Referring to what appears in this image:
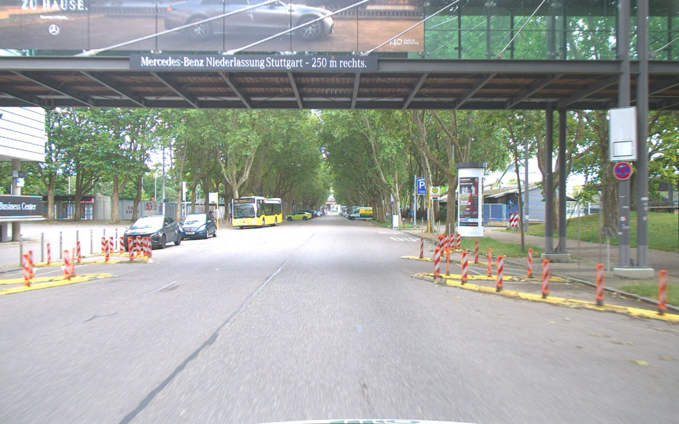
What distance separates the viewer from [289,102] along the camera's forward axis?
1896cm

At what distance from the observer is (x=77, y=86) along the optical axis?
53.7ft

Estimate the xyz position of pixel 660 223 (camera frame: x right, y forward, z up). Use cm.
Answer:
(1805, 3265, -79)

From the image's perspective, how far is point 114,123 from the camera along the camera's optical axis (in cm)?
6295

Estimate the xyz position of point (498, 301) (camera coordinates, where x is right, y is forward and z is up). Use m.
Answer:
(2.76, 10.24, -1.60)

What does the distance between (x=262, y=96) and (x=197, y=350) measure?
1235 cm

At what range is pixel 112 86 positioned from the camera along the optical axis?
630 inches

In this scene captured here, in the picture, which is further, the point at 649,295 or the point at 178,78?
the point at 178,78

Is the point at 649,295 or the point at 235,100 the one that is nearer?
the point at 649,295

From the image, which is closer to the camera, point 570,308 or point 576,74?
point 570,308

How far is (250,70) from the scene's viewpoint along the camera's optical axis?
13.8 meters

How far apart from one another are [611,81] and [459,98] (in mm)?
4608

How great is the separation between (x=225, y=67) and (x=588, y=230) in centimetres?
2741

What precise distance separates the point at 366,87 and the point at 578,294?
26.8 ft

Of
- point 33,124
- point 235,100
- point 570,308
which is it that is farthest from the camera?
point 33,124

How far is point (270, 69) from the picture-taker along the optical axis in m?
13.9

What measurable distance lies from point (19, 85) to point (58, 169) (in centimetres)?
4854

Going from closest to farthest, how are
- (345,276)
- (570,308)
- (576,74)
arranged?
(570,308) < (345,276) < (576,74)

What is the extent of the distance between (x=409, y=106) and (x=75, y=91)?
10.4 m

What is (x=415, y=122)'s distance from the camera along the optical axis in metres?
44.5

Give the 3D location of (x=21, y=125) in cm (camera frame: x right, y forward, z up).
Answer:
(-1672, 2953, 408)

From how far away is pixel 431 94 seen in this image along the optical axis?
697 inches

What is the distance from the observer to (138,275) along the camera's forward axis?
14.3 meters
